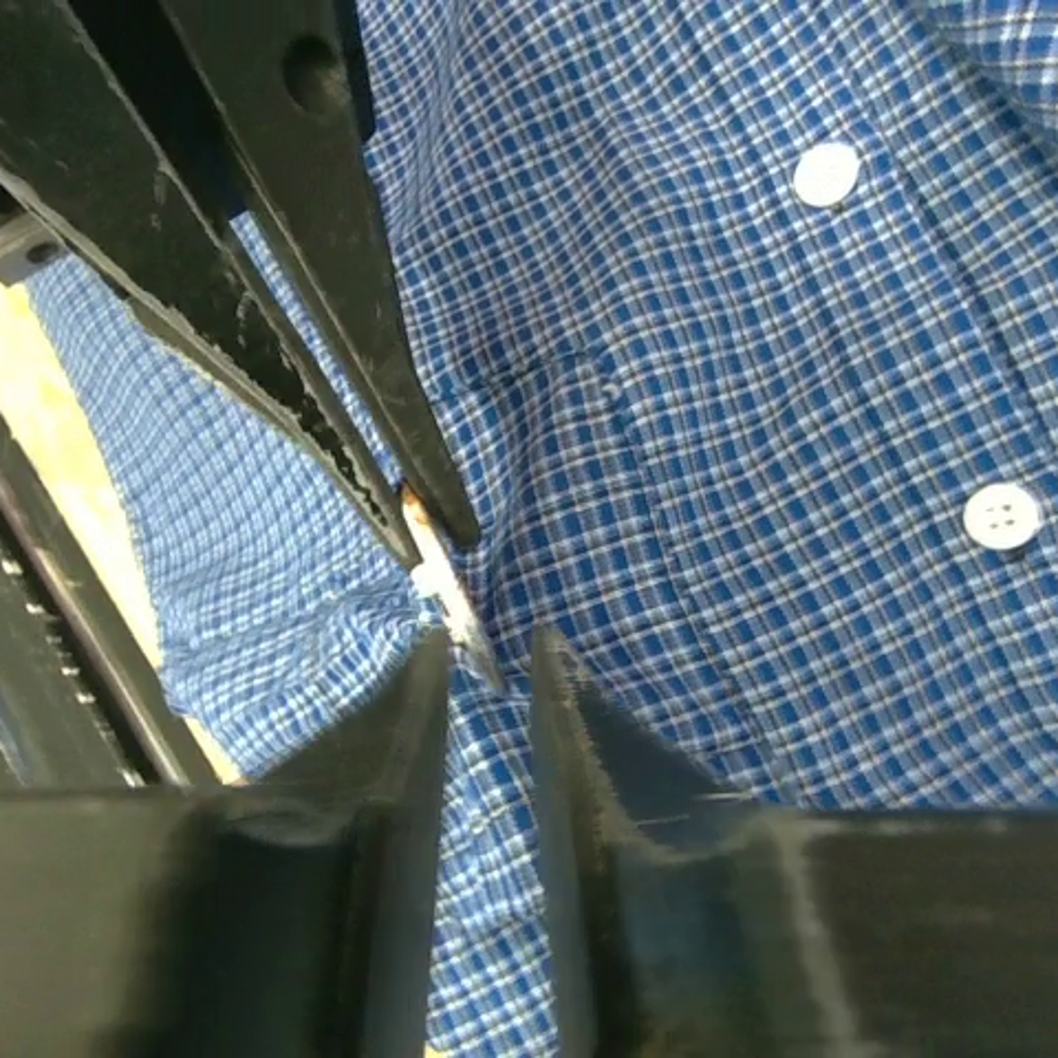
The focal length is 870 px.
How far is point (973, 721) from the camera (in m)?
0.173
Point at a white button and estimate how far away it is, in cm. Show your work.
Location: (999, 512)
Endpoints: (1002, 483), (1002, 549)
Apparent size = 549 − 483 = 66 px
True size ≈ 1.3 cm
Distance = focal length × true size / apparent size = 870 × 1.3 / 66 = 17.1 cm
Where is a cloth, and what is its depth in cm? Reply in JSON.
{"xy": [730, 402], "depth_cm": 19.6}
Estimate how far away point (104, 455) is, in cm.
33.9
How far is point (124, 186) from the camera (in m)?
0.110
